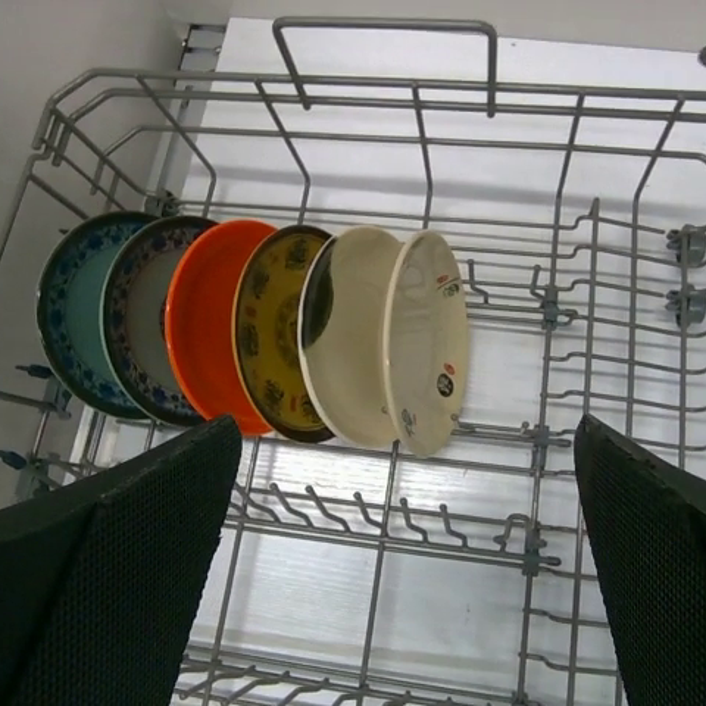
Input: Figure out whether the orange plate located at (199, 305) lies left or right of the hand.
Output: Left, as far as I can tell.
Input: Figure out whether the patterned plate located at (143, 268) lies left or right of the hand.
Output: Left, as far as I can tell.
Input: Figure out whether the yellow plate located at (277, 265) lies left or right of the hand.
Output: Left, as far as I can tell.
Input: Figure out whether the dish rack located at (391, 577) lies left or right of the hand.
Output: Left, as far as I can tell.
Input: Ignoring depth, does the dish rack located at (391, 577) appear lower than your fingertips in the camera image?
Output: Yes.
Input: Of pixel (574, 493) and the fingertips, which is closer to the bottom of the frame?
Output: Pixel (574, 493) is closer to the bottom edge than the fingertips.
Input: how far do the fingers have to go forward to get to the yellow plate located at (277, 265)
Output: 21.1 cm ahead.
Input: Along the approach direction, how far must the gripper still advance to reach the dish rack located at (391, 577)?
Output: It's 6.7 cm.
